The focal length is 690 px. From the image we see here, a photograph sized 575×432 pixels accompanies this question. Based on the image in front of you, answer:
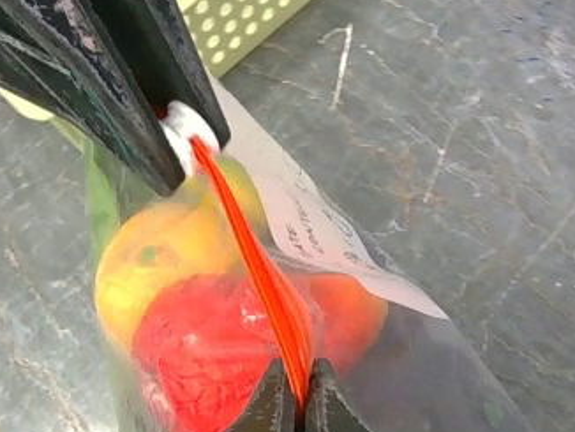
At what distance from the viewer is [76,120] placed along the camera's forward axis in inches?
6.22

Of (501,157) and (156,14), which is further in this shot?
(501,157)

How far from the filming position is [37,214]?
45.1 cm

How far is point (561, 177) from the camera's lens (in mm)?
411

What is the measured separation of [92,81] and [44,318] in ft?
1.04

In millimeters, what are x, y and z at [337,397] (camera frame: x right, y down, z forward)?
(9, 32, 117)

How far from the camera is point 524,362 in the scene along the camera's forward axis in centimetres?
36.6

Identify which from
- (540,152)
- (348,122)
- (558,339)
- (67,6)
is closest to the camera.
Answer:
(67,6)

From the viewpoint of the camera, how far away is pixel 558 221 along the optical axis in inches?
15.72

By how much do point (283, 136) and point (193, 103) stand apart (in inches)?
11.78

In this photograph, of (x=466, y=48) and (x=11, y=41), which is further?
(x=466, y=48)

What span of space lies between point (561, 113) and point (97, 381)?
32.5cm

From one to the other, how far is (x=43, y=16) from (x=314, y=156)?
0.32m

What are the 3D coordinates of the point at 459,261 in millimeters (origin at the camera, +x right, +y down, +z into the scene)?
(100, 27, 397)

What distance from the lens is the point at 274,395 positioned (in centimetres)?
11.7

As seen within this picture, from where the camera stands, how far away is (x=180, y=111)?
15.2 centimetres

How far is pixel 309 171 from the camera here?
43.6 centimetres
